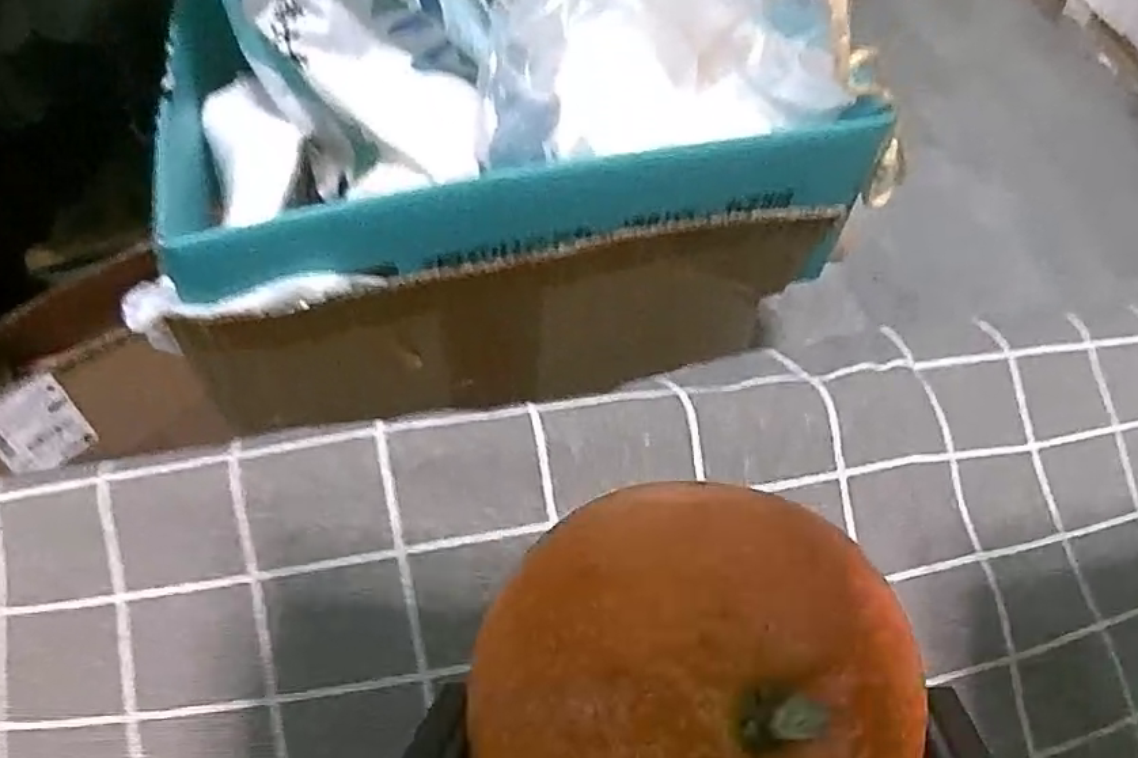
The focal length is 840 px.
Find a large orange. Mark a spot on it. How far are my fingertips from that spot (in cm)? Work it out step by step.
Where the fingertips would meet: pixel (690, 700), depth: about 13.1 cm
Large orange: pixel (694, 696), depth: about 8.5 cm
Ahead = object depth - fingertip depth = 8.5 - 13.1 = -4.6 cm
Right of the fingertips: about 0.1 cm
Down from the fingertips: about -1.3 cm
Straight-line distance = sqrt(ahead^2 + right^2 + down^2) = sqrt((-4.6)^2 + 0.1^2 + (-1.3)^2) = 4.8 cm
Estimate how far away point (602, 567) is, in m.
0.094
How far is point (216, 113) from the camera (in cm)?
35.9
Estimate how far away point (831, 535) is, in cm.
10.1
